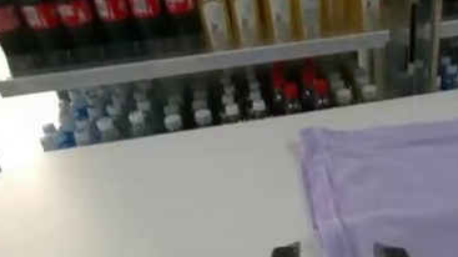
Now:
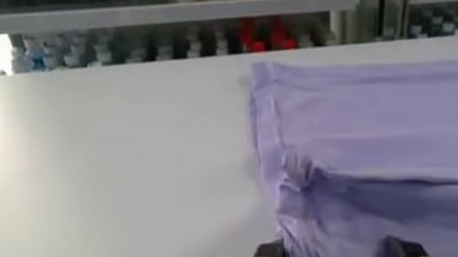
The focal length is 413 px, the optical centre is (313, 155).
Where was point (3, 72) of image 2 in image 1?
[52, 126]
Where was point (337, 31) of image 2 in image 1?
[366, 67]
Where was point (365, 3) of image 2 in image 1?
[394, 40]
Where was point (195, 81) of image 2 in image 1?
[245, 149]
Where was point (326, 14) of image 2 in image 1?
[355, 51]
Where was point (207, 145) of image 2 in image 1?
[266, 222]
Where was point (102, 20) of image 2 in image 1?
[143, 73]
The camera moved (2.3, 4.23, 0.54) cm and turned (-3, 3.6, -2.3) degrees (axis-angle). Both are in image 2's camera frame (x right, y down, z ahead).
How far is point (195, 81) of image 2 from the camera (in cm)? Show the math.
Same point in image 1: (245, 149)
Lens distortion: small
With the camera's turn undone = (245, 149) rotated by (3, -3.6, 2.3) degrees = (219, 124)
Parallax in y = 124 − 81 = 43 px
Pixels from centre = 124 − 155 = -31 px
Depth = (focal length × move down − pixels from centre × move ahead) ÷ parallax = (413 × 4.23 − (-31) × 0.54) ÷ 43 = (1746.99 − (-16.74)) ÷ 43 = 1763.73 ÷ 43 = 41.0 cm
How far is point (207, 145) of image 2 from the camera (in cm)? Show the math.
Same point in image 1: (266, 222)
Lens distortion: small
With the camera's turn undone = (266, 222) rotated by (3, -3.6, 2.3) degrees = (238, 198)
Parallax in y = 198 − 145 = 53 px
Pixels from centre = 198 − 155 = 43 px
Depth = (focal length × move down − pixels from centre × move ahead) ÷ parallax = (413 × 4.23 − 43 × 0.54) ÷ 53 = (1746.99 − 23.22) ÷ 53 = 1723.77 ÷ 53 = 32.5 cm
